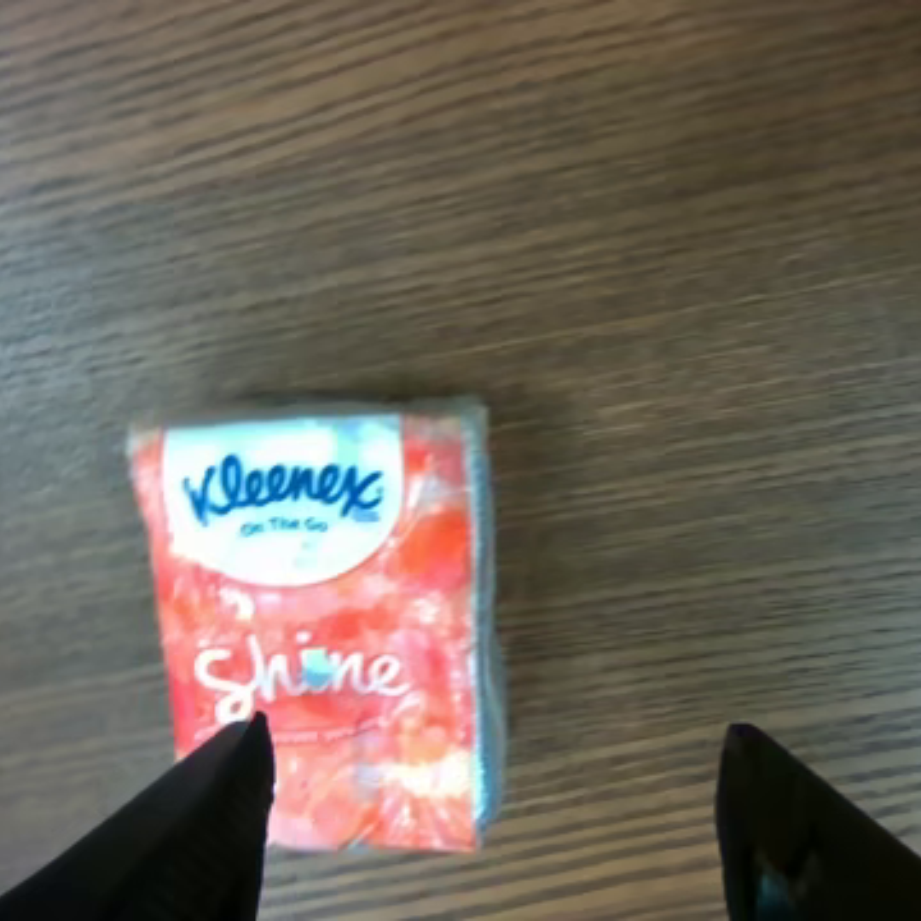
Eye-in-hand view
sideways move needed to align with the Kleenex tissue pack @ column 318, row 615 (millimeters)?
27 millimeters left
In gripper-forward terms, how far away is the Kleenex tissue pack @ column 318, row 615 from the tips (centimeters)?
3.4 centimeters
